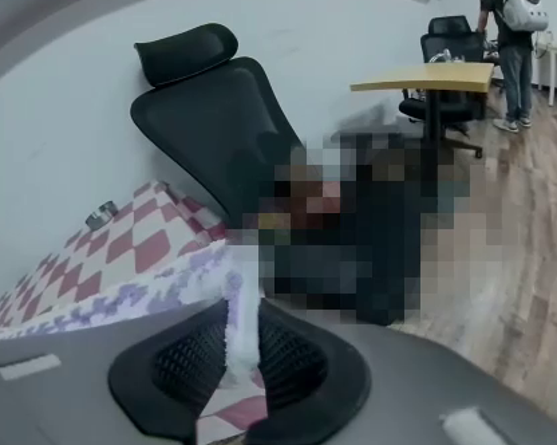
dist point (x=68, y=83) to point (x=157, y=54) (cm)? Number only.

30.7

Where along the depth axis is point (x=118, y=192), counting from the camera (cm)? Number only.

54.2

please estimate depth for point (x=374, y=89)
Use cm. Number only.

81.0

Please report the distance between the lens and point (x=94, y=189). Use cm. Number only.

48.7

Say which is nearer to the lens: point (x=285, y=55) or point (x=157, y=54).

point (x=157, y=54)

How far is point (x=68, y=83) from me, looking through this camera (cm)? Number only.

31.6

Give me the depth of point (x=331, y=83). Use cm. Number only.

97.1

